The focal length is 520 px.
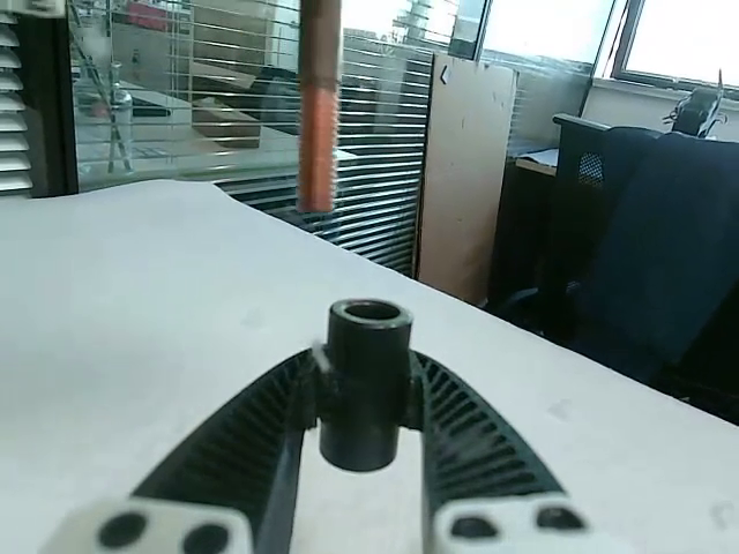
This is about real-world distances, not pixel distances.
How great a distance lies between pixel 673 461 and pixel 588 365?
0.11m

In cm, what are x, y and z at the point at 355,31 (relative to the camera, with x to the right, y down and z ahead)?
(-4.5, -42.7, 90.8)

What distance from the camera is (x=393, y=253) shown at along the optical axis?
1173 millimetres

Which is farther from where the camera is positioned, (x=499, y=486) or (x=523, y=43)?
(x=523, y=43)

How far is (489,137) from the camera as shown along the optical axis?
4.276 feet

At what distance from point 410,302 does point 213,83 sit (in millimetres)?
508

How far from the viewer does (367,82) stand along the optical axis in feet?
3.18

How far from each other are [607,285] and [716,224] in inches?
3.88

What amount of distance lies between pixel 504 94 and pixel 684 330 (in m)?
0.99

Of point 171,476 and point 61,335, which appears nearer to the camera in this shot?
point 171,476

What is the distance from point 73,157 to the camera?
2.088 ft

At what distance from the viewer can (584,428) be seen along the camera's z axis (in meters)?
0.37

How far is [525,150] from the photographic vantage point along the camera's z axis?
153.7 cm

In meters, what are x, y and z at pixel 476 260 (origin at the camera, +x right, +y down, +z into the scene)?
(0.264, -0.048, 1.439)

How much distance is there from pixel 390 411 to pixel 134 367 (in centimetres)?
28.8

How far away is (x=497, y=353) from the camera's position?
0.45 m

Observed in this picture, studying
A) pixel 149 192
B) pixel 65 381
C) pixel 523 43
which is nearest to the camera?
pixel 65 381

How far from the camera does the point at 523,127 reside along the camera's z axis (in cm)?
148.0

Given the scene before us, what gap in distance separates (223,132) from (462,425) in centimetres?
81.9

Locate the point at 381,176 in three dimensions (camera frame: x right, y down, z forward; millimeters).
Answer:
(2, -209, 1068)

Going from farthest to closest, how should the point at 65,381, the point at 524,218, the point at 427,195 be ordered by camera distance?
the point at 524,218, the point at 427,195, the point at 65,381

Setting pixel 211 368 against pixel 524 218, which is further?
pixel 524 218

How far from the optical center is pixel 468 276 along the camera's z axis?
1423 millimetres
